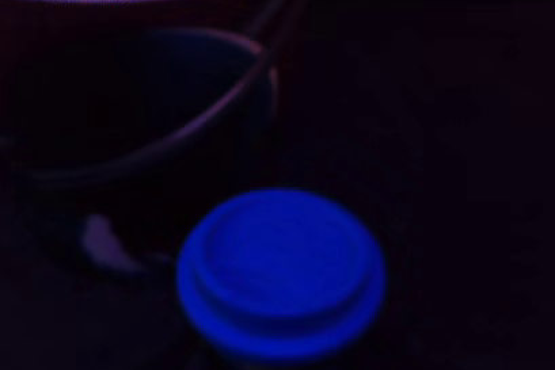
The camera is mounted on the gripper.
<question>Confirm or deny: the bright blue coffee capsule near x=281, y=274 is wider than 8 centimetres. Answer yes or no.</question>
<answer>No</answer>
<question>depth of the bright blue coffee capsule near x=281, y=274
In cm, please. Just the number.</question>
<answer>10.4</answer>
